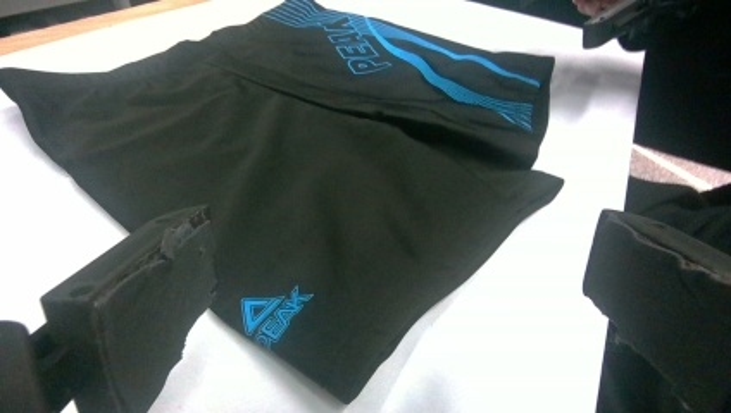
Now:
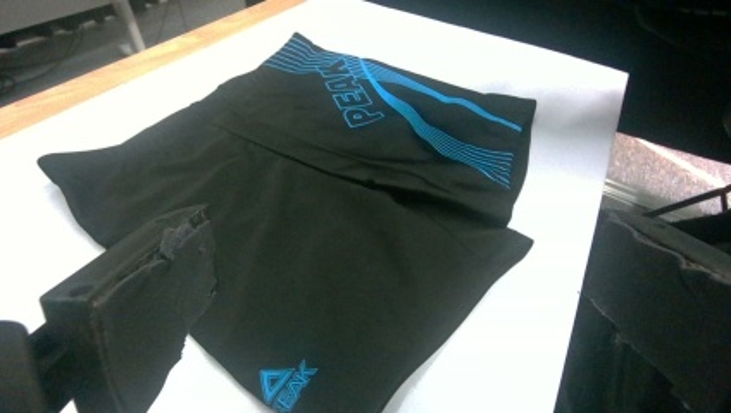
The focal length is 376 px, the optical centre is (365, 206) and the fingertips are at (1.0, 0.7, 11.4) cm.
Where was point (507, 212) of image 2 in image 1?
[532, 151]
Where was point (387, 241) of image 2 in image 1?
[397, 176]
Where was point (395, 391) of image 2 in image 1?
[411, 326]
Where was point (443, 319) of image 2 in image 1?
[465, 253]
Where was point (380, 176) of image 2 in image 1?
[389, 112]
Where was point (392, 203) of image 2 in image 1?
[403, 140]
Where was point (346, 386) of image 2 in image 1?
[349, 317]
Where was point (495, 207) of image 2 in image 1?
[518, 145]
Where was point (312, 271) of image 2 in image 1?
[310, 200]
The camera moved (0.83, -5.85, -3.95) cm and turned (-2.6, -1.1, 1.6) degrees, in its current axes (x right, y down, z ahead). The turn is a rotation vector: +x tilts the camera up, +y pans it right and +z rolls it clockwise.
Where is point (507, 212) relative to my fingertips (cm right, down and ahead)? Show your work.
In image 1: (532, 151)
Lens distortion: small
Corrected for the turn = (532, 151) rotated by (2.6, 1.1, -1.6) degrees = (540, 128)
Parallax in y = 128 - 212 = -84 px
Pixels from centre = 128 - 206 = -78 px
Depth = (focal length * move down - pixels from centre * move ahead) / parallax = (376 * (-5.85) - (-78) * (-3.95)) / (-84) = (-2199.6 - 308.1) / (-84) = -2507.7 / (-84) = 29.9 cm
Right of the camera = (x - centre x) * depth / focal length = (507 - 365) * 29.9 / 376 = 11.3 cm
Down from the camera = (y - centre y) * depth / focal length = (212 - 206) * 29.9 / 376 = 0.5 cm
Offset = (right, down, depth) - fingertips = (11.3, 0.5, 29.9) - (1.0, 0.7, 11.4) = (10.3, -0.2, 18.5) cm
Between the fingers? no
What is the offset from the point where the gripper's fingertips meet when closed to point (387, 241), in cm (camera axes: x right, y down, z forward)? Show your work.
In image 1: (397, 176)
Lens distortion: small
Corrected for the turn = (397, 176) rotated by (2.6, 1.1, -1.6) degrees = (403, 158)
Parallax in y = 158 - 241 = -83 px
Pixels from centre = 158 - 206 = -48 px
Depth = (focal length * move down - pixels from centre * move ahead) / parallax = (376 * (-5.85) - (-48) * (-3.95)) / (-83) = (-2199.6 - 189.6) / (-83) = -2389.2 / (-83) = 28.8 cm
Right of the camera = (x - centre x) * depth / focal length = (387 - 365) * 28.8 / 376 = 1.7 cm
Down from the camera = (y - centre y) * depth / focal length = (241 - 206) * 28.8 / 376 = 2.7 cm
Offset = (right, down, depth) - fingertips = (1.7, 2.7, 28.8) - (1.0, 0.7, 11.4) = (0.7, 2.0, 17.4) cm
Between the fingers? no
